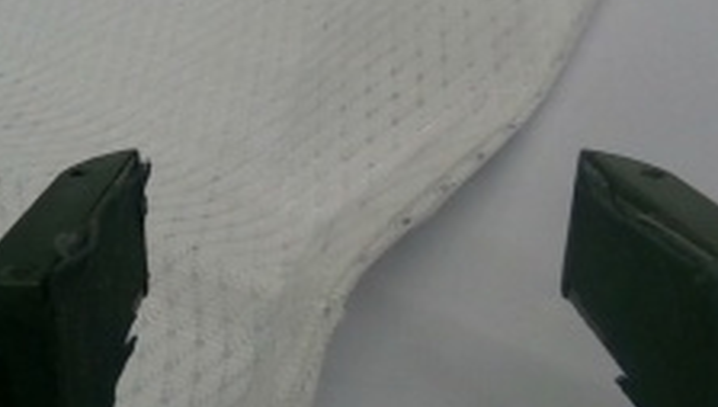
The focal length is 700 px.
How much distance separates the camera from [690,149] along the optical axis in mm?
178

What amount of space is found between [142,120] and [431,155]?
0.262 ft

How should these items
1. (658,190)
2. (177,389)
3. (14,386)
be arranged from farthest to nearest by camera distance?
(177,389) → (658,190) → (14,386)

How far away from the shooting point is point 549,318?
0.160m

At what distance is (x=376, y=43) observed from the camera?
198 millimetres

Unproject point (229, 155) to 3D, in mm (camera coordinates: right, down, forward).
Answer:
(-35, -13, 183)

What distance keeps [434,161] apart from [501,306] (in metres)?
0.040

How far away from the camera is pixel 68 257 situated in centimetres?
7.2

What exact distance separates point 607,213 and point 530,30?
116mm

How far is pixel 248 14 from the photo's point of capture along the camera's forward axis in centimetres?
20.6

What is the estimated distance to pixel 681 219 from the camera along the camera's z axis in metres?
0.083

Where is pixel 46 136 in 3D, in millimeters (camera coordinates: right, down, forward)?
(-88, -19, 188)

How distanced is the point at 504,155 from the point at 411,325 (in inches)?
1.99

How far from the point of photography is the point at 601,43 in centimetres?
19.4

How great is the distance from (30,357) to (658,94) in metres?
0.167

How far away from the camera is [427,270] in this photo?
0.545 feet

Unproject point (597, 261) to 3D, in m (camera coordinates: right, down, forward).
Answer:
(0.032, 0.008, 0.097)

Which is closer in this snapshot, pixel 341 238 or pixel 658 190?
pixel 658 190

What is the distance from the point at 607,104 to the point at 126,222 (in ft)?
0.448

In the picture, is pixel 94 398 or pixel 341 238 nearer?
pixel 94 398

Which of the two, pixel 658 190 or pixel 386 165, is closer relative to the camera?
pixel 658 190

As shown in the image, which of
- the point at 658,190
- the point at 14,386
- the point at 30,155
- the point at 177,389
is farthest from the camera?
the point at 30,155

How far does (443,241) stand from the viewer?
6.67 inches
